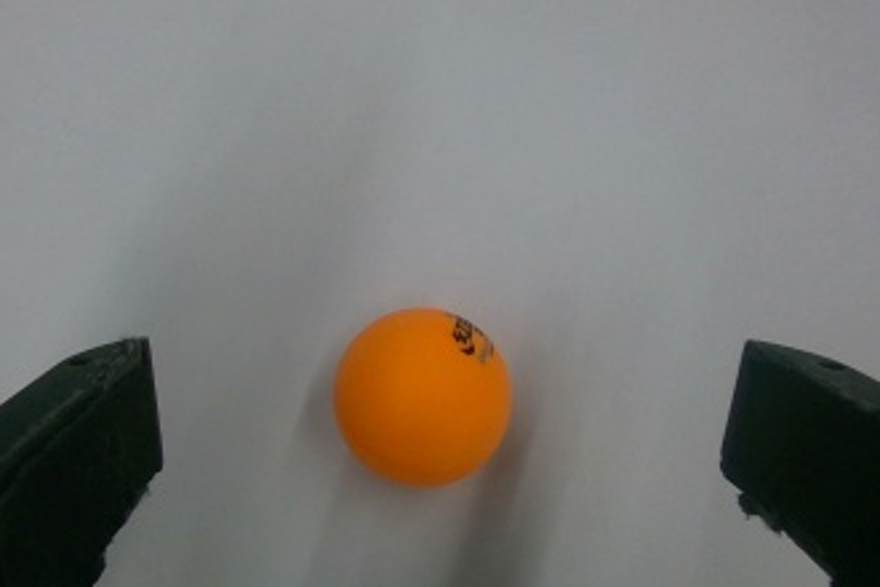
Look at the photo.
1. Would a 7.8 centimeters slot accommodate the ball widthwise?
Yes
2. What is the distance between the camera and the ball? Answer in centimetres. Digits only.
12.2
